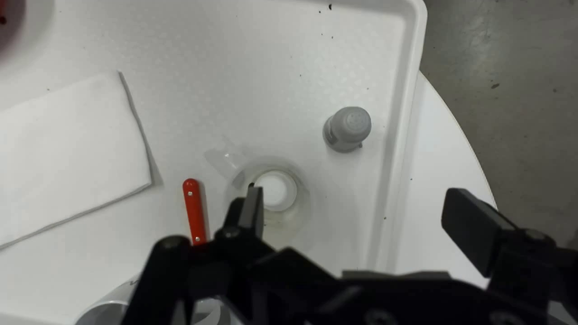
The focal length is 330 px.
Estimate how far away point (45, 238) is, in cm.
37.9
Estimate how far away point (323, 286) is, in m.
0.085
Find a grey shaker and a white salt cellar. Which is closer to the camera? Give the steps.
Grey shaker: at (349, 128), depth ≈ 30.4 cm
White salt cellar: at (278, 192), depth ≈ 37.0 cm
Compare the depths: 30.4 < 37.0
Answer: grey shaker
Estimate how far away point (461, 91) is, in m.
1.143
